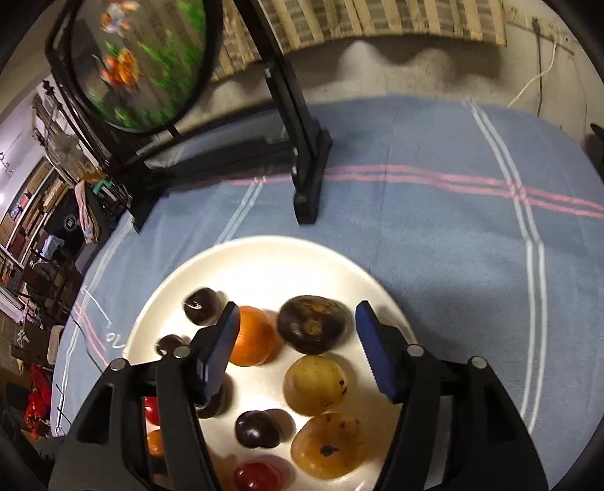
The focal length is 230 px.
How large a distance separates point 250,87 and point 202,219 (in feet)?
2.644

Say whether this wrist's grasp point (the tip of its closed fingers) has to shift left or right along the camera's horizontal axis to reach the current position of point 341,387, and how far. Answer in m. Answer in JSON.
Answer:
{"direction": "right", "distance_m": 0.023}

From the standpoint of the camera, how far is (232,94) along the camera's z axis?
0.840 metres

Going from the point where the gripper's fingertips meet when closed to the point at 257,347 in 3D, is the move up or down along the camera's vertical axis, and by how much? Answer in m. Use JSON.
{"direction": "down", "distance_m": 0.031}

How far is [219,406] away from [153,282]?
19.5 cm

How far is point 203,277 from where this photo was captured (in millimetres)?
207

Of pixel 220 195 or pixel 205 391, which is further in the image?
pixel 220 195

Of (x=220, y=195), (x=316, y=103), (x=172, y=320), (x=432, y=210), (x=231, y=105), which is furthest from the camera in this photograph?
(x=231, y=105)

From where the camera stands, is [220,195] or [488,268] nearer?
[488,268]

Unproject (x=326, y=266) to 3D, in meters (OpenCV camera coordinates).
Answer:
(0.019, 0.014, 0.161)

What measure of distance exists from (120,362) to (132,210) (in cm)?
39.5

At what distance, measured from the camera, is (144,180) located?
360 millimetres

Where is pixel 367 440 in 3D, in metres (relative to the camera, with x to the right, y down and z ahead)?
(0.037, 0.107, 0.090)

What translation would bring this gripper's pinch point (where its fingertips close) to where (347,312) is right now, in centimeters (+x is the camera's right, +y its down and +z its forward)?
(3.1, 0.7, 1.8)

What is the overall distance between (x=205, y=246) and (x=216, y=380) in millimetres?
214

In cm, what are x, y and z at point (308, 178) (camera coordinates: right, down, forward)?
(0.9, -7.0, 23.2)

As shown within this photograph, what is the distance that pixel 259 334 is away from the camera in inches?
5.70

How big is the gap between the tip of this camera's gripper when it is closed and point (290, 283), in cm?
5.0

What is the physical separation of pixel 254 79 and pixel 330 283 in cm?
94.5

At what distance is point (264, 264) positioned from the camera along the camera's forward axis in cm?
19.0

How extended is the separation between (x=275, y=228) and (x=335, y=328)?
0.456ft

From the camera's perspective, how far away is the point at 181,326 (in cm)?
20.0

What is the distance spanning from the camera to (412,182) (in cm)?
19.9

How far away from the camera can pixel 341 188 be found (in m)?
0.234

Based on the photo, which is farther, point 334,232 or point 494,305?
point 334,232

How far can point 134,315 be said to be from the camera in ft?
0.784

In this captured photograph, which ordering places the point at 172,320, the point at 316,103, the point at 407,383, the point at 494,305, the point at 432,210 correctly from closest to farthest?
the point at 407,383 < the point at 494,305 < the point at 432,210 < the point at 172,320 < the point at 316,103
